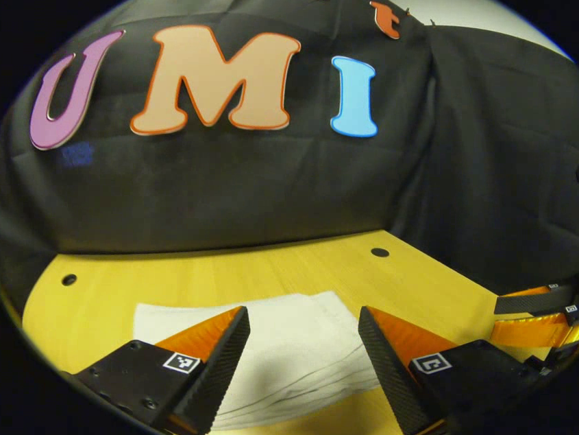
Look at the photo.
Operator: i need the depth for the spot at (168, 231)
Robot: Approx. 45.6 centimeters
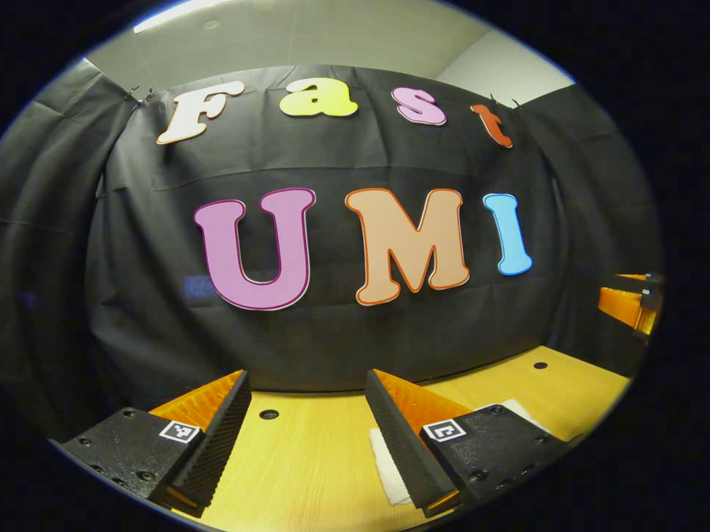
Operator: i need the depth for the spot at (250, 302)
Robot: Approx. 51.0 centimeters
